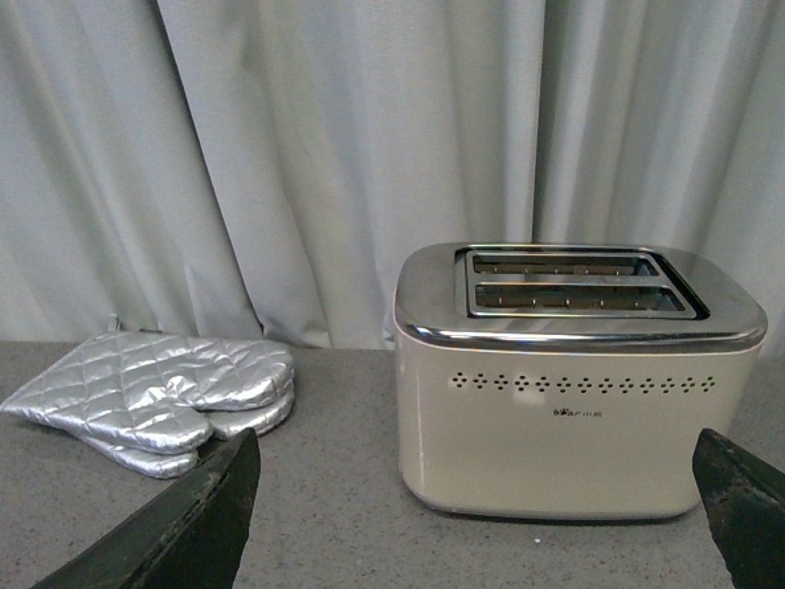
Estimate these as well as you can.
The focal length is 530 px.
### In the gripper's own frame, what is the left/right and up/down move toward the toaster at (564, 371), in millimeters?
80 mm to the right, 122 mm down

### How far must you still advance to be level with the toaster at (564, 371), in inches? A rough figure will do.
8 in

